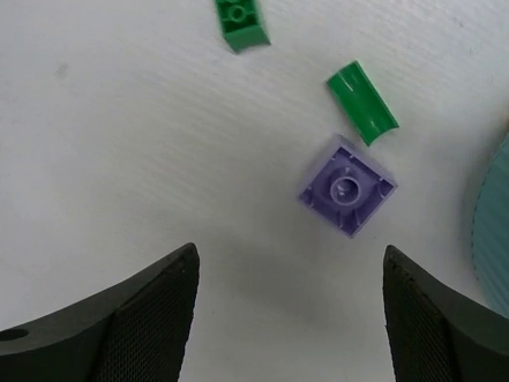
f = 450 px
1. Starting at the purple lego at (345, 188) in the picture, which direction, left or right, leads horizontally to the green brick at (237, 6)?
Left.
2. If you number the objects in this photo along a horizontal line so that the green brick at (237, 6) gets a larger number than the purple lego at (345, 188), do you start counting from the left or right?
Right.
